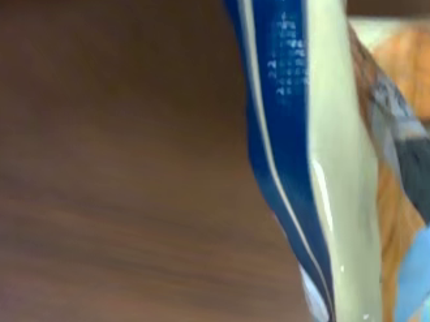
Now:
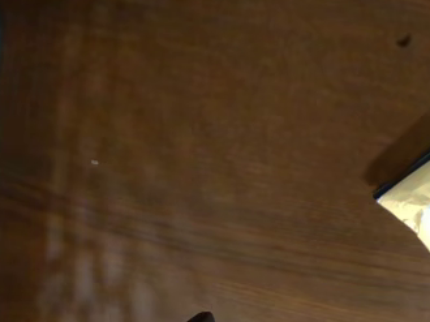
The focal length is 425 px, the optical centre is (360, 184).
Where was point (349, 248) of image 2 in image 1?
[191, 231]
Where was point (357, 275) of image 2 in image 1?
[197, 264]
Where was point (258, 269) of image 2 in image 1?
[65, 252]
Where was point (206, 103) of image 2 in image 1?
[19, 35]
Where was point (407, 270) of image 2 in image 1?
[256, 260]
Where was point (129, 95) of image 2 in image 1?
out of view
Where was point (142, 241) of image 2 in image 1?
out of view
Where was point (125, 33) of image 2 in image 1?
out of view
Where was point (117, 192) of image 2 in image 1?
out of view
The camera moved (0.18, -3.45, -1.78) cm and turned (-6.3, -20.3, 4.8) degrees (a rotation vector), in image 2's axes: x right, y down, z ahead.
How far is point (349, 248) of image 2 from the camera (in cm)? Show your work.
Same point in image 1: (191, 231)
Lens distortion: small
Without the rotation = (191, 231) rotated by (6.3, 20.3, -4.8) degrees = (352, 189)
Parallax in y = 189 − 248 = -59 px
Pixels from centre = 189 − 184 = 5 px
Depth = (focal length × move down − pixels from centre × move ahead) / parallax = (425 × (-3.45) − 5 × (-1.78)) / (-59) = (-1466.25 − (-8.9)) / (-59) = -1457.35 / (-59) = 24.7 cm
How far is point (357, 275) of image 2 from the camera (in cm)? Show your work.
Same point in image 1: (197, 264)
Lens distortion: small
Without the rotation = (197, 264) rotated by (6.3, 20.3, -4.8) degrees = (361, 219)
Parallax in y = 219 − 275 = -56 px
Pixels from centre = 219 − 184 = 35 px
Depth = (focal length × move down − pixels from centre × move ahead) / parallax = (425 × (-3.45) − 35 × (-1.78)) / (-56) = (-1466.25 − (-62.3)) / (-56) = -1403.95 / (-56) = 25.1 cm
